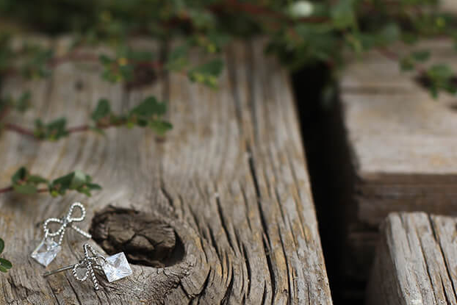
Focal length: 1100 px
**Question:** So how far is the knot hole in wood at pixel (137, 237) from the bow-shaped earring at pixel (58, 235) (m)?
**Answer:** It comes to 0.020 m.

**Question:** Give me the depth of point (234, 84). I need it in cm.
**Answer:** Roughly 32.9 cm.

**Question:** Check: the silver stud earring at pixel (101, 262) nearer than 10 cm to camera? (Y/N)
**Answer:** N

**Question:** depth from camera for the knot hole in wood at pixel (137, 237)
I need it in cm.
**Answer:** 27.8 cm from the camera.

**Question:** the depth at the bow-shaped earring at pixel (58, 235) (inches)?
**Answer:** The depth is 10.9 in.

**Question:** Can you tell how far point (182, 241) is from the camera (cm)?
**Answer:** Depth: 27.5 cm.

